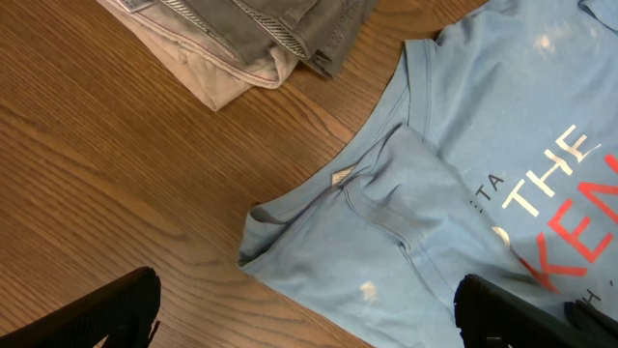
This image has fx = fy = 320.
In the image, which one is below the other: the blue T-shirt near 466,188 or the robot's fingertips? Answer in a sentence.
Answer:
The robot's fingertips appear below the blue T-shirt near 466,188 in the image.
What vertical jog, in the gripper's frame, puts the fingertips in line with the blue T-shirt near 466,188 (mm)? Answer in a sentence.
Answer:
In gripper coordinates, the vertical correction needed to align with the blue T-shirt near 466,188 is 62 millimetres down.
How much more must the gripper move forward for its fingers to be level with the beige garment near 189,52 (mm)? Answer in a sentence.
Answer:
The forward offset of the beige garment near 189,52 from the gripper's fingertips along the gripper's pointing direction is 195 millimetres.
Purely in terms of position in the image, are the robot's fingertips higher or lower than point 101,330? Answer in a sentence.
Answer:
In the image, the robot's fingertips appear higher than point 101,330.
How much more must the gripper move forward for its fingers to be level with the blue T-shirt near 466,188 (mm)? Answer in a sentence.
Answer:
The forward offset of the blue T-shirt near 466,188 from the gripper's fingertips along the gripper's pointing direction is 174 millimetres.
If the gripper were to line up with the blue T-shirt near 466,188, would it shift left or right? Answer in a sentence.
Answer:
Aligning the TCP with the blue T-shirt near 466,188 requires a shift to the right.
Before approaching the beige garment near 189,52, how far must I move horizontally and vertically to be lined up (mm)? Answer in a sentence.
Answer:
You point straight at the beige garment near 189,52 after moving 96 millimetres to the left and 50 millimetres up.
